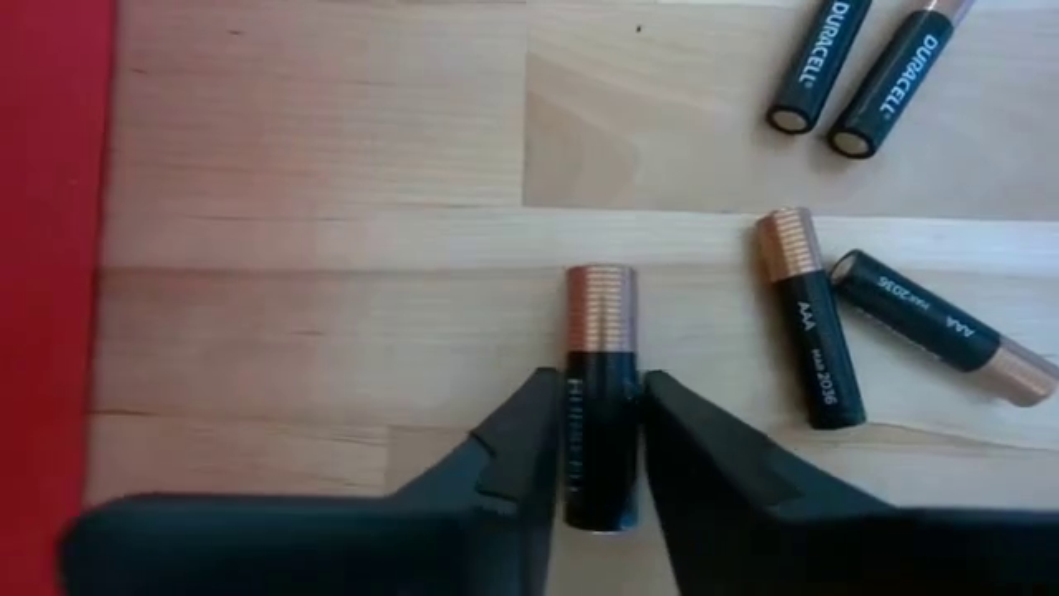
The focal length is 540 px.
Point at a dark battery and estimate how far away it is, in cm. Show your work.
Position in the image: (601, 432)
Edges: (602, 265), (602, 532)
Apparent size = 532 - 265 = 267 px
True size ~ 4.6 cm
Depth = focal length * true size / apparent size = 540 * 4.6 / 267 = 9.3 cm
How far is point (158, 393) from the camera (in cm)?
10.5
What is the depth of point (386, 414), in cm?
10.3
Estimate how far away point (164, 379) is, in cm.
10.5
